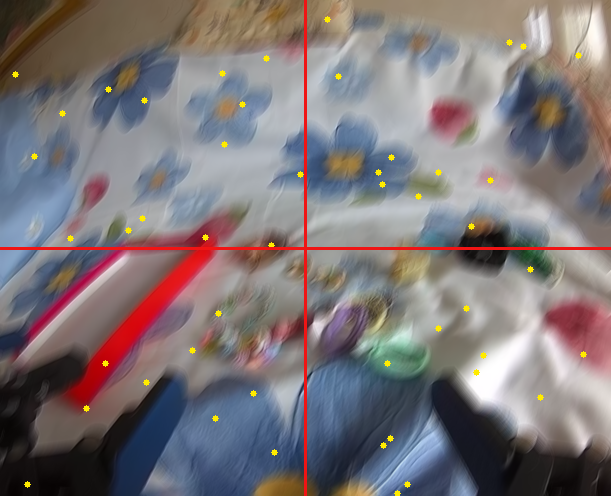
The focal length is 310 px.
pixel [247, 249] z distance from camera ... 385 millimetres
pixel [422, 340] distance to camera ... 228 millimetres
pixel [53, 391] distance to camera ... 103 millimetres
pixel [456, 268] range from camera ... 300 millimetres
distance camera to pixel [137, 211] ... 597 millimetres
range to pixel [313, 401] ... 182 millimetres
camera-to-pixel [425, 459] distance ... 133 millimetres
